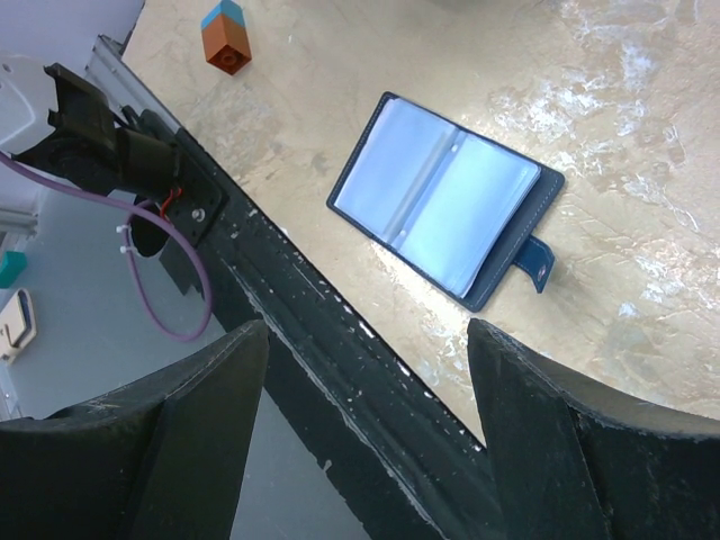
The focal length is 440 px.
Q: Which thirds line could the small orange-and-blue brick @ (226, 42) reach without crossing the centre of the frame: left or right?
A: Left
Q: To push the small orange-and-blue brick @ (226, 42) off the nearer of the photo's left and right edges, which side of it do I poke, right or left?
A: Right
